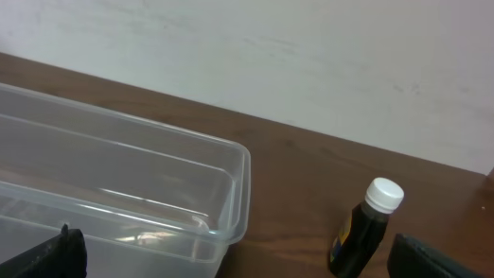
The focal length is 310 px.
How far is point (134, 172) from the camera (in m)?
0.33
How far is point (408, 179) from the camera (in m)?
0.56
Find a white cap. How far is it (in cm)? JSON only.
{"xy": [385, 192], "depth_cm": 27.8}
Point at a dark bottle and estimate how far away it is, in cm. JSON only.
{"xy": [360, 235], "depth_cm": 29.5}
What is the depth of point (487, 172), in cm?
65.7
